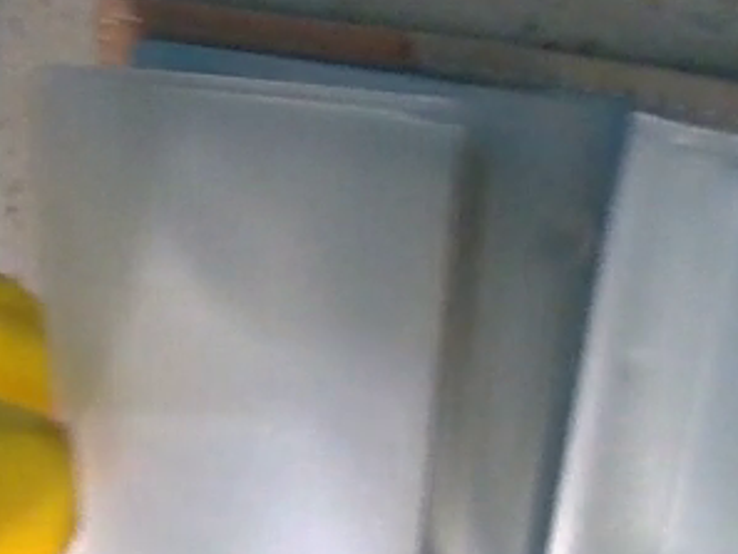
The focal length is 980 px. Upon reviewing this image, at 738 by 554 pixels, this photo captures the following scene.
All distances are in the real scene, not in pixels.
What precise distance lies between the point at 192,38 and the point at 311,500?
0.214 feet

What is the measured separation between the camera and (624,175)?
83mm

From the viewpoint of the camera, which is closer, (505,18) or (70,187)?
(505,18)

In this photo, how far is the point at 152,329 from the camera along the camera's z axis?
12.0 centimetres

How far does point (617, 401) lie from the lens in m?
0.09

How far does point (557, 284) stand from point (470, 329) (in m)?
0.01

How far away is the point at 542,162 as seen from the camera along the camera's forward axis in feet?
0.29

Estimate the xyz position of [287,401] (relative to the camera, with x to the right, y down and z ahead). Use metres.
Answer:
(-0.010, 0.014, 0.112)

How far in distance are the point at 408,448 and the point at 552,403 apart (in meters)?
0.02

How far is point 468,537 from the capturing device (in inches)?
3.98

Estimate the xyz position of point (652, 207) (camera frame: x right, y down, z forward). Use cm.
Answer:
(2.2, -0.5, 8.1)

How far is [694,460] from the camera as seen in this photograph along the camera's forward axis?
0.268 feet

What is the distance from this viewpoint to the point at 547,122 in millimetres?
87

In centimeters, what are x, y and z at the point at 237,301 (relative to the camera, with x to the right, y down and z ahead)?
(-1.5, 0.3, 11.2)

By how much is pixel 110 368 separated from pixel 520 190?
0.06 m

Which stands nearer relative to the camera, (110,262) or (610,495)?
(610,495)

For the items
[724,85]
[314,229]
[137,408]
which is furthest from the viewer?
[137,408]

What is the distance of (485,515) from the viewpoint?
99 millimetres

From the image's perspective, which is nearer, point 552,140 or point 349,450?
point 552,140

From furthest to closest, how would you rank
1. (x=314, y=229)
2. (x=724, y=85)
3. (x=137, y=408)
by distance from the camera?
(x=137, y=408)
(x=314, y=229)
(x=724, y=85)

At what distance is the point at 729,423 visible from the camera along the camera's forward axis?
7.9 cm

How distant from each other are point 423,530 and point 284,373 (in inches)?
0.92

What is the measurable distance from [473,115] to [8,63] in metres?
0.12
